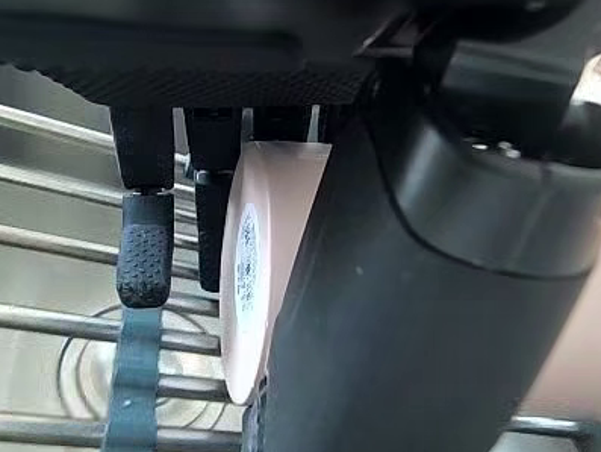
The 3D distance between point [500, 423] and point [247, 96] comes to 2.6 inches.
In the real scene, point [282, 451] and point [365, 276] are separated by 1.5 inches, point to point.
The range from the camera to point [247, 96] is 3.3 inches.
